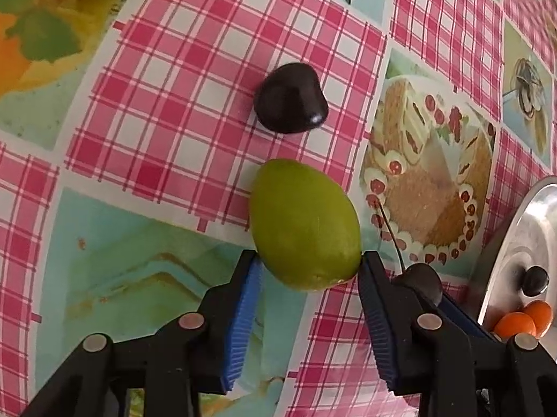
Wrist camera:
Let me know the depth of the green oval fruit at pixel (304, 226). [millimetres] 109 millimetres
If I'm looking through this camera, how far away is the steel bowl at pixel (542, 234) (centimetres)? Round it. 26 centimetres
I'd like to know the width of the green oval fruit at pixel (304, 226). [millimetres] 39 millimetres
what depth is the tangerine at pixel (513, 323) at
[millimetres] 198 millimetres
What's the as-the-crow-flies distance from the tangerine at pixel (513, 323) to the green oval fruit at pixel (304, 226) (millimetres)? 208 millimetres
